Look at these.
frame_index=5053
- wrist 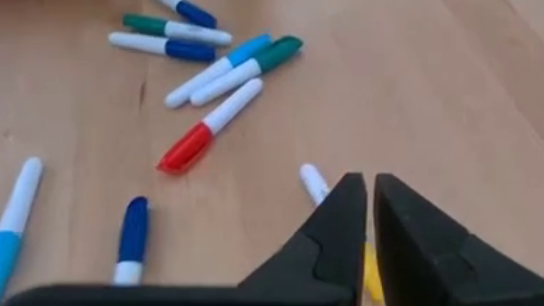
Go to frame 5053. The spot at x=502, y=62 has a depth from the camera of 12.0 in.
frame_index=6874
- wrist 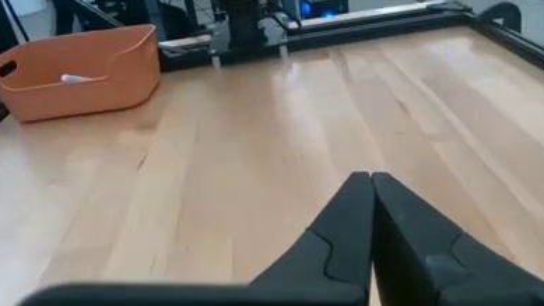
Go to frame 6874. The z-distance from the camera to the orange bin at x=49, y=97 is 23.9 in.
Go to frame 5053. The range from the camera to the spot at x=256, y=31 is 13.8 in.
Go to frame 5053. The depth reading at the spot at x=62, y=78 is 13.5 in.
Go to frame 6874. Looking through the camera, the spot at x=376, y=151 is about 16.4 in away.
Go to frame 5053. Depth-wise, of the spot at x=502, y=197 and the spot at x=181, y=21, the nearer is the spot at x=502, y=197.
